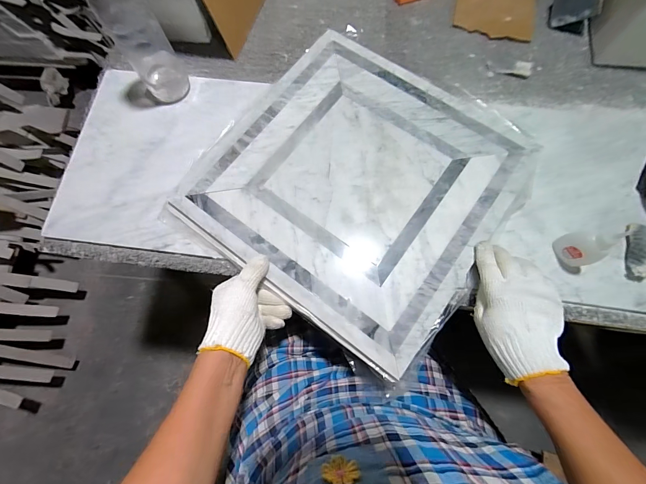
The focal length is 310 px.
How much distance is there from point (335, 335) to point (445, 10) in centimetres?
62.9

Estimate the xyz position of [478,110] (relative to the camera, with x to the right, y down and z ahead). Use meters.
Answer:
(0.246, -0.209, 0.484)

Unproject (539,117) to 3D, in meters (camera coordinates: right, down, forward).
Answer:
(0.349, -0.201, 0.492)

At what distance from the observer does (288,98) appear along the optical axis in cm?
49.1

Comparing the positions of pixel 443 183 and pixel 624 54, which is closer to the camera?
pixel 443 183

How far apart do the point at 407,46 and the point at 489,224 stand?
0.364 m

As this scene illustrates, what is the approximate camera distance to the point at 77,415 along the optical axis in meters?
1.144

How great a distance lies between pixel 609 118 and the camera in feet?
1.640

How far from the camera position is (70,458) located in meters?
1.122

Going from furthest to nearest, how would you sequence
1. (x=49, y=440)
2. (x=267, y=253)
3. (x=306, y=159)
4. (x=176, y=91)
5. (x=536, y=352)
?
(x=49, y=440), (x=176, y=91), (x=306, y=159), (x=267, y=253), (x=536, y=352)

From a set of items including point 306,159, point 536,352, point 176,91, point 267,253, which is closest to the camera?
point 536,352

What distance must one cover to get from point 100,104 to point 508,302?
68.4cm

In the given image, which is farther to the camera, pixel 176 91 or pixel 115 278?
pixel 115 278

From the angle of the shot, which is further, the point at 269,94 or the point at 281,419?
the point at 269,94

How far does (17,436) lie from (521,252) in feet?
5.427

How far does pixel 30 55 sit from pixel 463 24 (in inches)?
71.81

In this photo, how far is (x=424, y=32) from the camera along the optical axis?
564mm

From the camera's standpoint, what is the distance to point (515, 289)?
35.7 cm

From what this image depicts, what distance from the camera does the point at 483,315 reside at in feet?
1.200

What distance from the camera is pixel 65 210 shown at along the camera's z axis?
45.3 centimetres

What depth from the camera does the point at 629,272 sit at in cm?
41.6

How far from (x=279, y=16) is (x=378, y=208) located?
17.26 inches

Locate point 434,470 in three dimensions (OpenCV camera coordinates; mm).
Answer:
(74, 153, 204)
